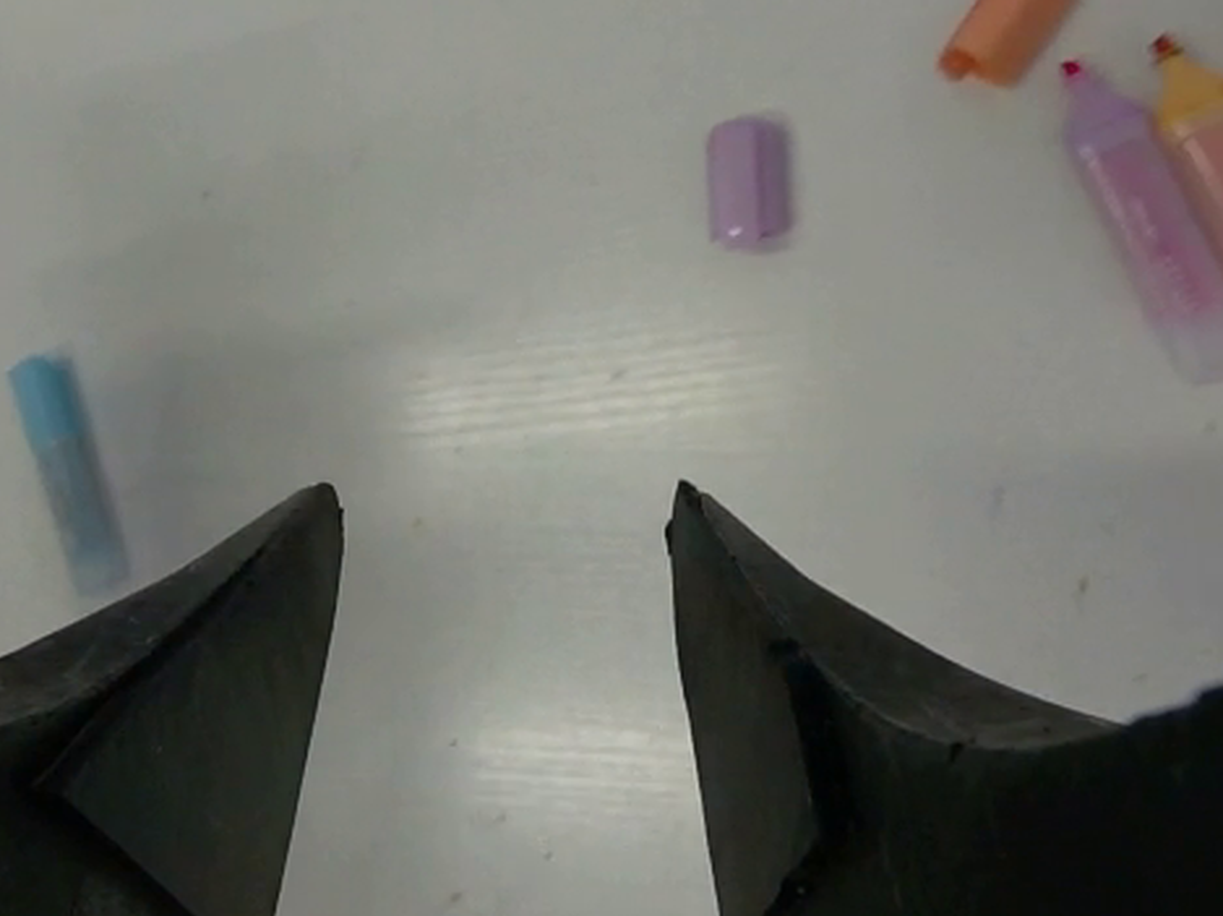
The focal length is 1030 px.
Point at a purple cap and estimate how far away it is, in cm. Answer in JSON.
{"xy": [752, 210], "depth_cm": 34.0}
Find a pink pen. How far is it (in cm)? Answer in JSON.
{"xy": [1190, 301], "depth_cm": 29.8}
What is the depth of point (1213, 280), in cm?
29.4
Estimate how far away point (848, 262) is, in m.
0.344
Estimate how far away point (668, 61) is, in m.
0.372
